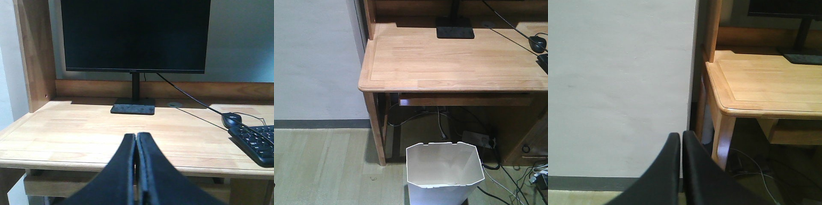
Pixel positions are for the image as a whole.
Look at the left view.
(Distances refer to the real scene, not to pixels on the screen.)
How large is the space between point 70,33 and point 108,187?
80.9 cm

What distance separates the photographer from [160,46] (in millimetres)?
784

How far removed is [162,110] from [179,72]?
16.7cm

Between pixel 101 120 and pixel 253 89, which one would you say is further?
pixel 253 89

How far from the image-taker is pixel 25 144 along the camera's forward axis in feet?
1.965

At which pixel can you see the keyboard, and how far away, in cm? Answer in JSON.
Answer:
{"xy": [256, 145], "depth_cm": 54.5}

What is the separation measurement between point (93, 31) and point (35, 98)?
345 mm

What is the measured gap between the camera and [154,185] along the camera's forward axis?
68 millimetres

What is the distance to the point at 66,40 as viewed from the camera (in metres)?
0.801

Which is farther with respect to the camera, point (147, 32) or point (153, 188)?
point (147, 32)

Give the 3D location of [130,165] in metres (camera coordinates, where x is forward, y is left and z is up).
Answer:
(0.083, 0.003, -0.027)

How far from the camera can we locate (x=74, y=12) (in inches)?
30.39

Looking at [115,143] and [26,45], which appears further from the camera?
[26,45]

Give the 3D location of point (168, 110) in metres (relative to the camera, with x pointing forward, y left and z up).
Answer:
(0.847, -0.122, -0.062)

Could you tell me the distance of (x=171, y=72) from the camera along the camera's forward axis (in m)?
0.801

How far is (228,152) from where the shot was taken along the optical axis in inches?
22.41

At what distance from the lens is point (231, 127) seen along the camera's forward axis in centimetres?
69.3

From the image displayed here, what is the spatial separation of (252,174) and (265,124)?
1.011 ft
